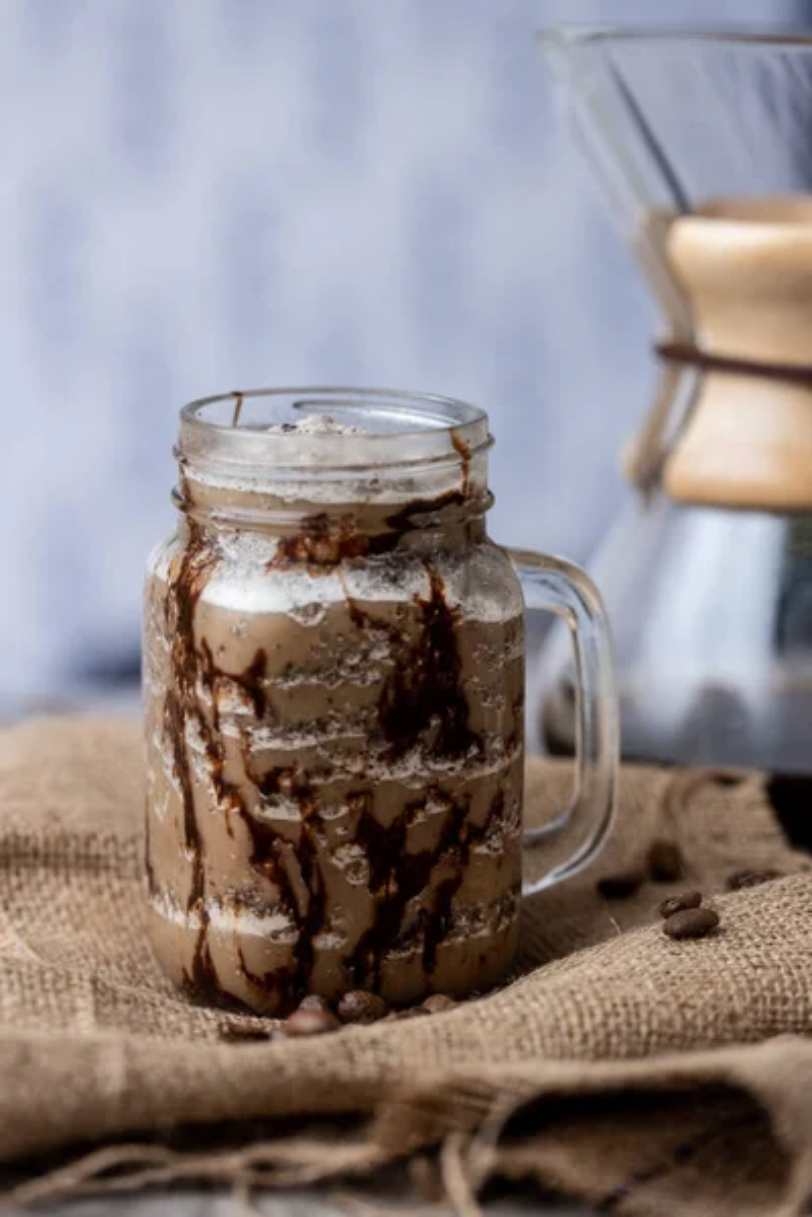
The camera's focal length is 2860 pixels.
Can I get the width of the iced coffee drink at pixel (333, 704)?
8.0 cm.
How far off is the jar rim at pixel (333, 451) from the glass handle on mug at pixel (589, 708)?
10.8 cm.
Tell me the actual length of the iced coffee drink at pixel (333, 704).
13.0 cm.
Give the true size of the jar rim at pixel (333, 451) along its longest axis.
6.6 cm.
